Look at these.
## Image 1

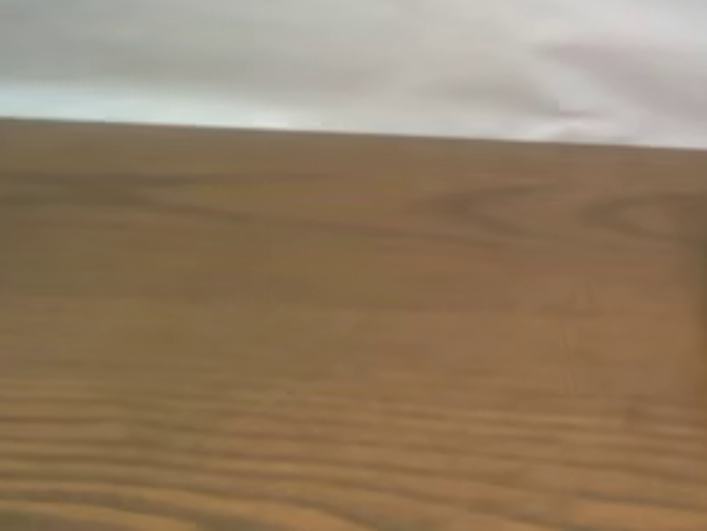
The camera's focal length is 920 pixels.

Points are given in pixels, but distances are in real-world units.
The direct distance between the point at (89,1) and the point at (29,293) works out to 23.6 centimetres.
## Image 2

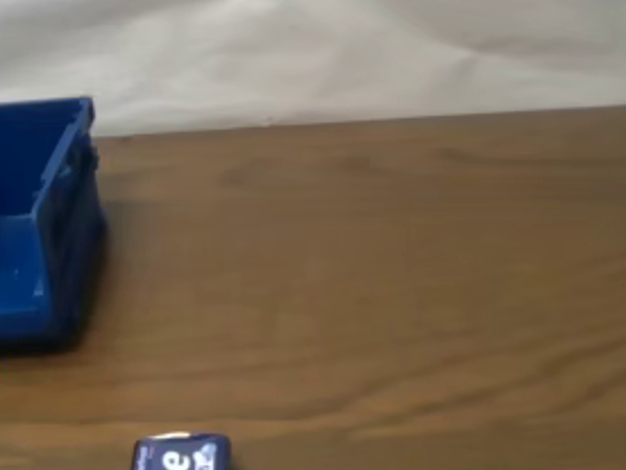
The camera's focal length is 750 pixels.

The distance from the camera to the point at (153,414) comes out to 34.2 centimetres.
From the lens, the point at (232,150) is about 58.9 centimetres away.
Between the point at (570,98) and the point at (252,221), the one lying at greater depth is the point at (570,98).
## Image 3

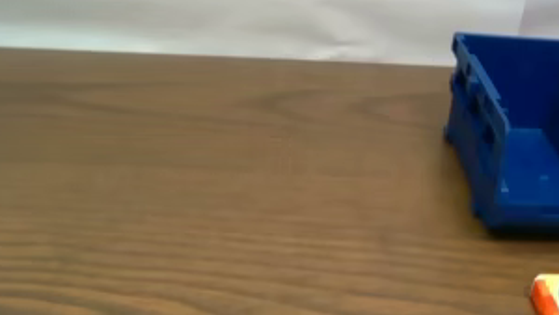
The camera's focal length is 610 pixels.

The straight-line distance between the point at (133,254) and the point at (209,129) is 15.9 centimetres.
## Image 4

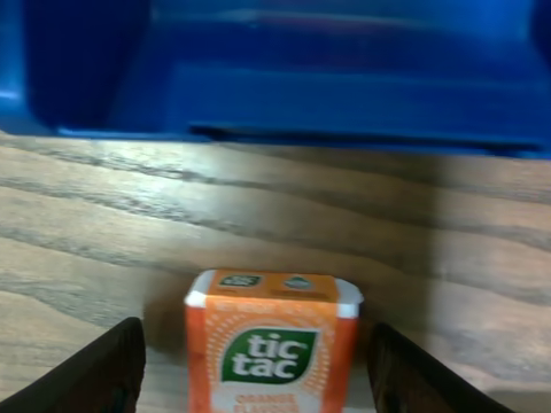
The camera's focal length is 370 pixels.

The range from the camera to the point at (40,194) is 9.1 centimetres.
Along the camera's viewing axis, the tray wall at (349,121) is 6.1 centimetres out.
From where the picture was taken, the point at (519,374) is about 10.3 centimetres away.
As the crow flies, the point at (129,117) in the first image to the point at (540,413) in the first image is 40.5 centimetres.
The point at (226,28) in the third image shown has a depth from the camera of 62.5 centimetres.
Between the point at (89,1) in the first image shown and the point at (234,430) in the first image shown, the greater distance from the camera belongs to the point at (89,1) in the first image shown.
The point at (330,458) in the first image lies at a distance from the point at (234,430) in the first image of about 4.4 centimetres.
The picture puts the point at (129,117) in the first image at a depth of 67.6 centimetres.
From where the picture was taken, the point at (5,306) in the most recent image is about 9.7 centimetres away.
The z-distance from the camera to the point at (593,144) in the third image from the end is 58.2 centimetres.
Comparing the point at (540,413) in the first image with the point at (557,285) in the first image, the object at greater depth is the point at (557,285) in the first image.
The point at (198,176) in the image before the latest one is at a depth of 45.4 centimetres.
